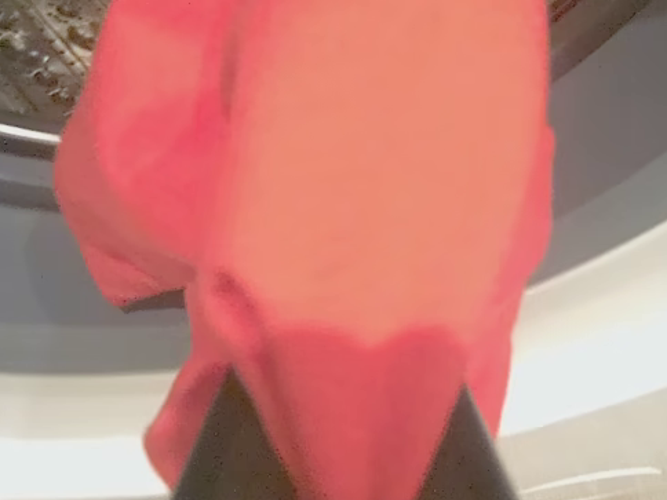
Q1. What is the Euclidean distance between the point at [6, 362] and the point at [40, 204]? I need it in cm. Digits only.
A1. 5.2

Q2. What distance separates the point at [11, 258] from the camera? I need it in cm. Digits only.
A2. 21.4

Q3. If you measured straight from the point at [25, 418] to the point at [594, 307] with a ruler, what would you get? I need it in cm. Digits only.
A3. 21.8

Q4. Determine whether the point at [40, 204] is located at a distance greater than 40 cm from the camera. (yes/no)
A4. no

